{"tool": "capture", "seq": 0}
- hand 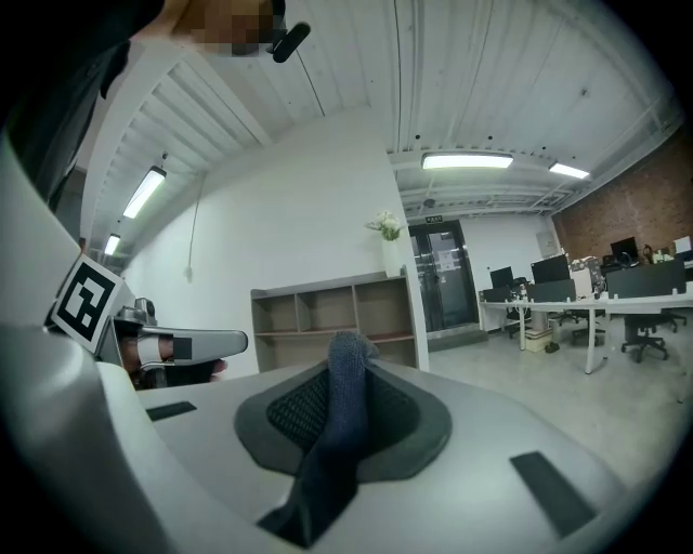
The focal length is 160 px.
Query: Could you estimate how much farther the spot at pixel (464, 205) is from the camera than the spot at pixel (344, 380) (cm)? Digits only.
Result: 291.6
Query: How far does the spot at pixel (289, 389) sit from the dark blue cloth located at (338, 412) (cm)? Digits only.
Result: 3.7
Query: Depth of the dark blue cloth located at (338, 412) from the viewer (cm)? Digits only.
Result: 8.0
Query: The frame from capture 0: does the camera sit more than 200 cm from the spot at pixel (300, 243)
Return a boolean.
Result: false
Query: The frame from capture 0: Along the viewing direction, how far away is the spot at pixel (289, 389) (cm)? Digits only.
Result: 6.5
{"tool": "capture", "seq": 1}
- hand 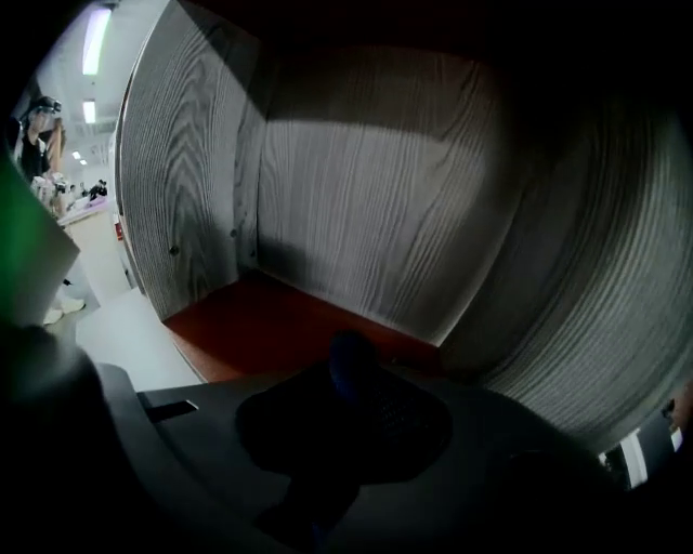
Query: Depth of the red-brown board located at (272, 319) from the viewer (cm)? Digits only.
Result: 14.6
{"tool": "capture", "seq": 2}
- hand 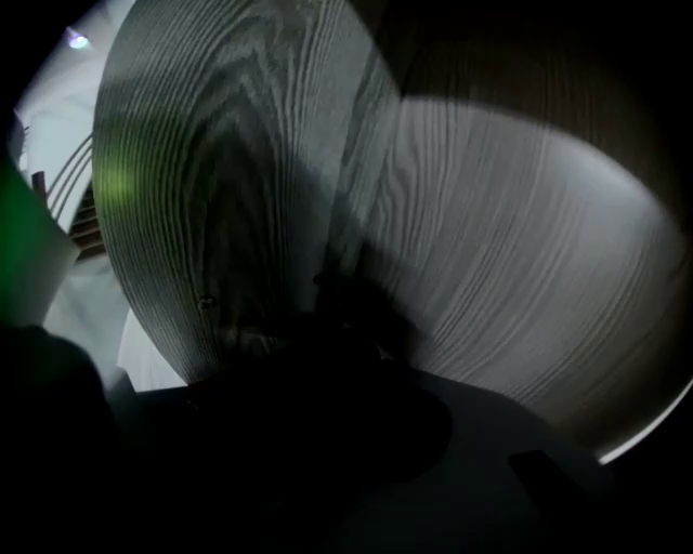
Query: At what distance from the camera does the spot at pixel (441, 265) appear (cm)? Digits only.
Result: 8.4
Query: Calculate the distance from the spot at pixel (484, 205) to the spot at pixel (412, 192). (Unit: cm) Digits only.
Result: 3.9
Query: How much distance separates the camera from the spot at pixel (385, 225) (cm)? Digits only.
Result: 10.2
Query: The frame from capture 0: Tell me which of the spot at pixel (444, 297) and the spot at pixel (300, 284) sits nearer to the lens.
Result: spot at pixel (300, 284)
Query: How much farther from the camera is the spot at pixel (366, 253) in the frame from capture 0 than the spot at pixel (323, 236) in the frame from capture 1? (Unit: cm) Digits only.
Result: 75.5
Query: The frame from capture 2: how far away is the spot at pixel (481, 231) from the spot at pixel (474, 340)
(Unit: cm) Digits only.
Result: 5.9
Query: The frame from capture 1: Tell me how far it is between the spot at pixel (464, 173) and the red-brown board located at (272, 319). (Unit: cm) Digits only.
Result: 20.6
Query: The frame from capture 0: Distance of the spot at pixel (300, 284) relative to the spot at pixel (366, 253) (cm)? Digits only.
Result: 43.4
